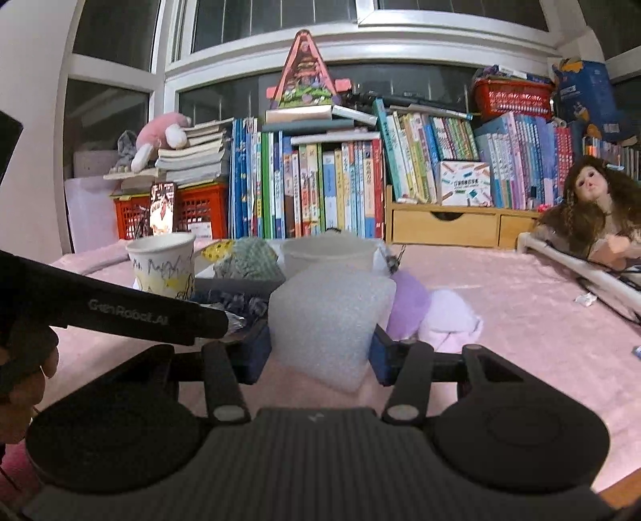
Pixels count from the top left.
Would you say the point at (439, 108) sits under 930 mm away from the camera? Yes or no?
yes

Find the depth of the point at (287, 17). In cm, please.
It's 78 cm away.

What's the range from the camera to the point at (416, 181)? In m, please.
The depth is 0.64 m.

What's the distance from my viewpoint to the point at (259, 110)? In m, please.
Around 0.89 m.

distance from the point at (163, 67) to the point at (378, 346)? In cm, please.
Estimated: 113 cm.

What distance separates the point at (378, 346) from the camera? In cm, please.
Depth: 11 cm.

